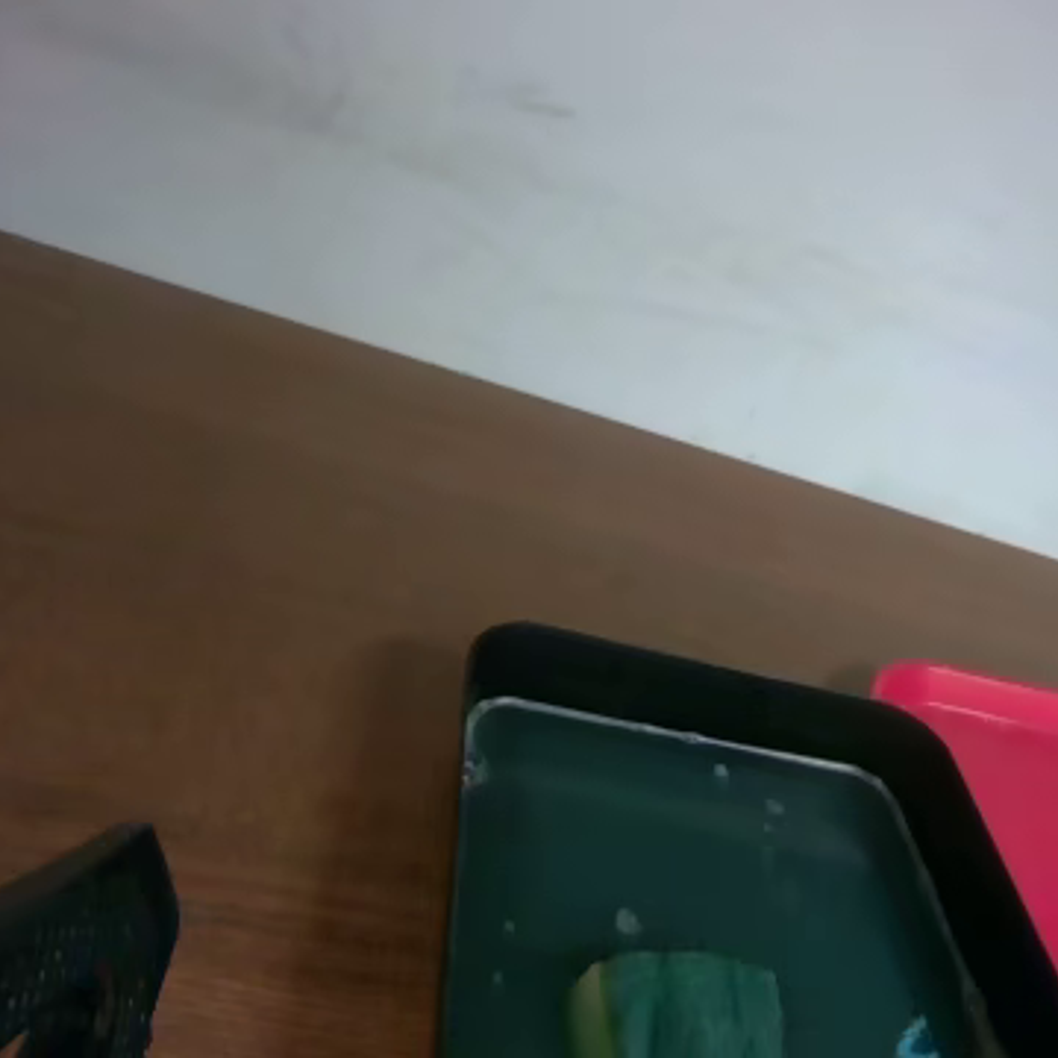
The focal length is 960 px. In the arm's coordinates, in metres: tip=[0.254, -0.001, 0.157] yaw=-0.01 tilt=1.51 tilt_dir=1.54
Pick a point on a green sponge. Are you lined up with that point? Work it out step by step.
Green sponge: at (662, 1003)
Where the gripper would land, going straight down: below the image
Gap right in the image ≈ 0.055 m
Gap up in the image ≈ 0.090 m
Image right, in the arm's axes = (cos(yaw), sin(yaw)) = (cos(-0.01), sin(-0.01)) = (1.000, -0.010)
Image up, in the arm's axes = (-sin(yaw), cos(yaw)) = (0.010, 1.000)
Move = gap right × image right + gap up × image up = 0.055 × (1.000, -0.010) + 0.090 × (0.010, 1.000) = (0.056, 0.089) m
Target = tip + move = (0.254, -0.001) + (0.056, 0.089) = (0.310, 0.088) m
Length of the move = √(0.056² + 0.089²) = 0.105 m
Lined up (within 0.02 m)? 0.105 ≥ 0.02, so no
